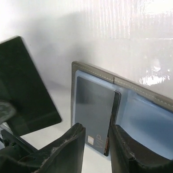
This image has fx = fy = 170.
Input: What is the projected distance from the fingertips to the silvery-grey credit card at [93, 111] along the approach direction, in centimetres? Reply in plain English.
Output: Only counting the approach direction, the silvery-grey credit card at [93, 111] is forward of the fingertip plane by 3.9 cm.
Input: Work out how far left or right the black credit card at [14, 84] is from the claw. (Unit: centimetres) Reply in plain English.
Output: Measured left/right from the fingertips, the black credit card at [14, 84] sits 7.4 cm left.
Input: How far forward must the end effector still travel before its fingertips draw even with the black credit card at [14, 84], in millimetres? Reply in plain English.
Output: The approach depth from the fingertips to the black credit card at [14, 84] is about 32 mm.
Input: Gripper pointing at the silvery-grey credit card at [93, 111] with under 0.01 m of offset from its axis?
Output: no
